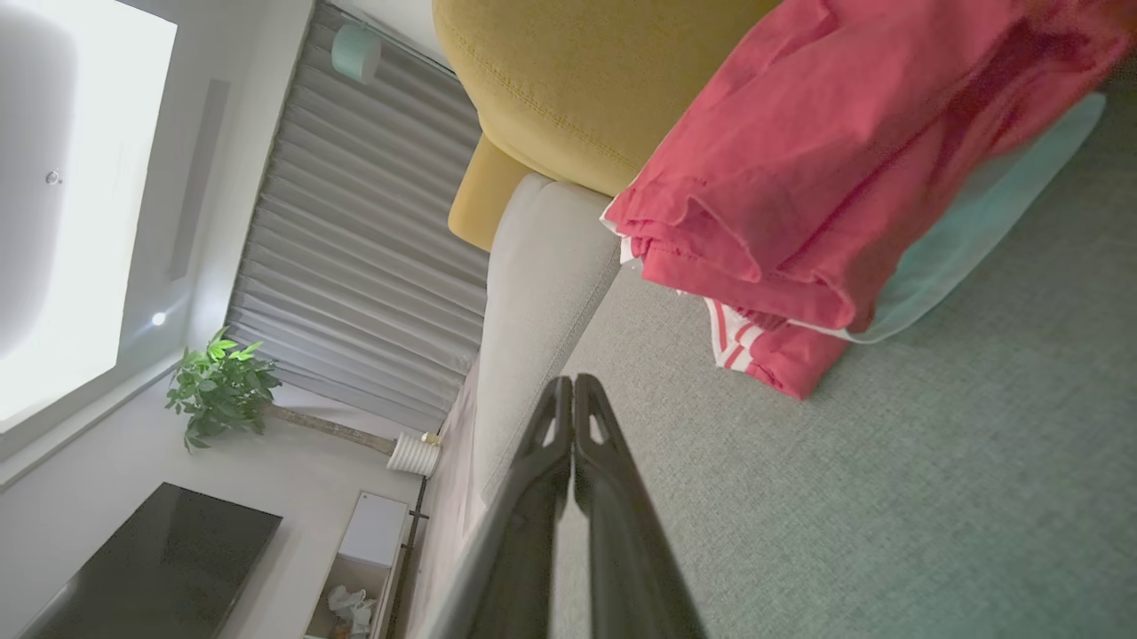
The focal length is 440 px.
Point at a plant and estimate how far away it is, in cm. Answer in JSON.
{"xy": [223, 393], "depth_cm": 311.9}
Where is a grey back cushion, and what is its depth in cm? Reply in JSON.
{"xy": [538, 294], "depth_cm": 78.2}
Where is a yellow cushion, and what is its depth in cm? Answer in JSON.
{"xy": [495, 171], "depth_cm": 269.8}
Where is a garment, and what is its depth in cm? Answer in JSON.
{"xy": [870, 94], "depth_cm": 11.4}
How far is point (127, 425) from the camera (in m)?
2.81
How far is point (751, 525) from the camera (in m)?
0.17
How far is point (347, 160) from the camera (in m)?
3.40
